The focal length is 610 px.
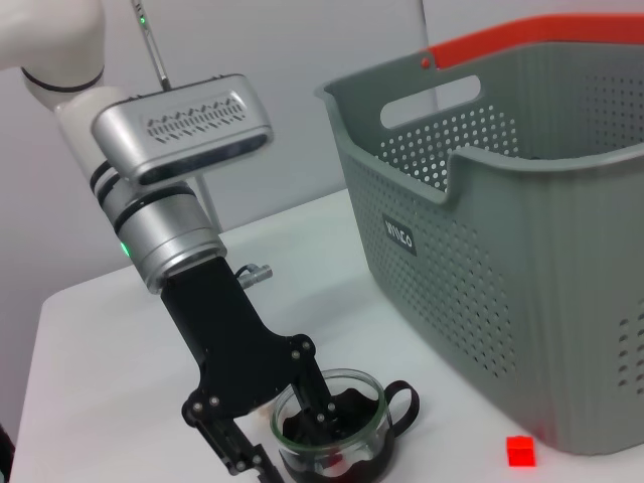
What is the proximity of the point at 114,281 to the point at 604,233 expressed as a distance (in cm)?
65.9

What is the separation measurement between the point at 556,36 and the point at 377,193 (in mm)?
270

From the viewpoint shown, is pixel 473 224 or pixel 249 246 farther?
pixel 249 246

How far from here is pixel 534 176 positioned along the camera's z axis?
285mm

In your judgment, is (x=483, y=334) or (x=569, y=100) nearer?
(x=483, y=334)

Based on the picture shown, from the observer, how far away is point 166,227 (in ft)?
1.23

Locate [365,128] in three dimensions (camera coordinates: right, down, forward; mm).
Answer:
(37, -116, 613)

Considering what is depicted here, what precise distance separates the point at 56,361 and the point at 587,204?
1.848 feet

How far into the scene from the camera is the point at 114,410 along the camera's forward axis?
545 millimetres

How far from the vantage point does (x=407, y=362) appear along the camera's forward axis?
0.50 metres

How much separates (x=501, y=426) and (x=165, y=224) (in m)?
0.26

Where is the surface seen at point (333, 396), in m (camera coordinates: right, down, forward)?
(0.003, 0.102, 0.406)

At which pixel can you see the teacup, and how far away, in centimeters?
(366, 387), 41.2 centimeters

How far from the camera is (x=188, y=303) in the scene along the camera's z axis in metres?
0.37

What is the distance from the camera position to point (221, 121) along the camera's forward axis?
13.88 inches

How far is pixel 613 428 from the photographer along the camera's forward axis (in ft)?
1.16

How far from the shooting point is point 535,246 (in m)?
0.31

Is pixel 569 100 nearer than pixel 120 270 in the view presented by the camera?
Yes
